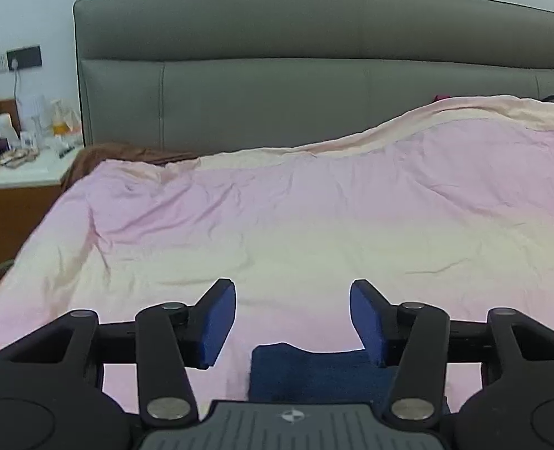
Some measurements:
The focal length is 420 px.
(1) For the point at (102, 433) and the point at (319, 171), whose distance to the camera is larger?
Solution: The point at (319, 171).
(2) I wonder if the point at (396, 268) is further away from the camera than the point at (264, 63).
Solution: No.
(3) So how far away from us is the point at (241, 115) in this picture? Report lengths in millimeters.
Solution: 1221 millimetres.
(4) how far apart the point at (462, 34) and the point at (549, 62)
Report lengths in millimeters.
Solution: 389 millimetres.
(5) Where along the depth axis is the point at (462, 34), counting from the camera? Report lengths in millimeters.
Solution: 1164 millimetres.
